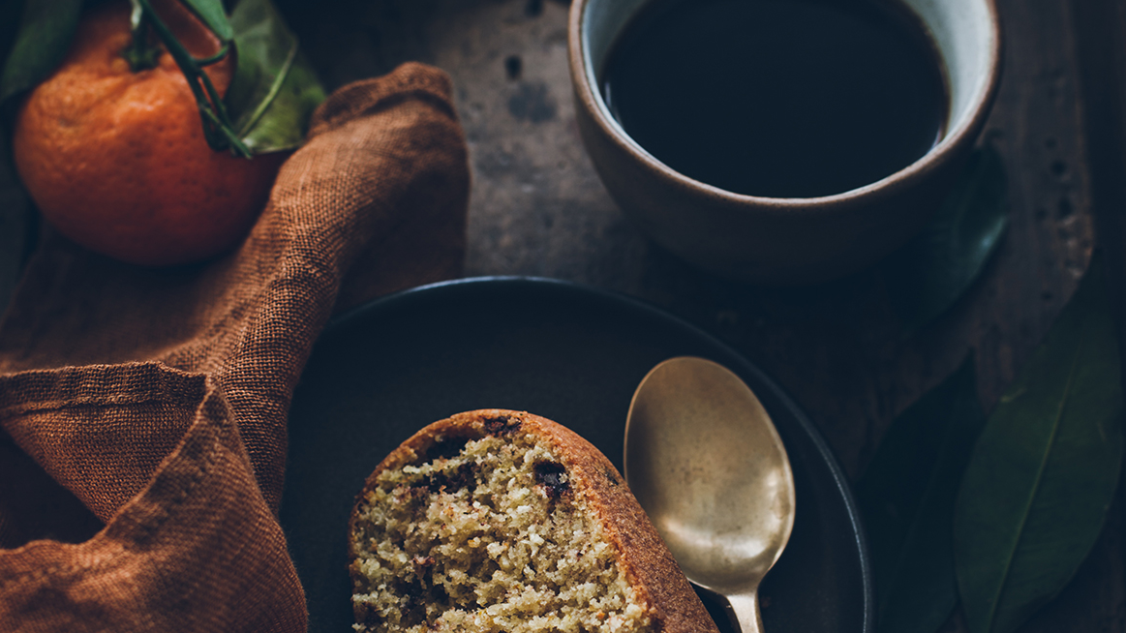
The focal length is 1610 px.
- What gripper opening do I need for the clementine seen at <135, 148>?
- 6.1 cm
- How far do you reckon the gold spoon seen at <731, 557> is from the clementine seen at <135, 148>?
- 17.1 cm
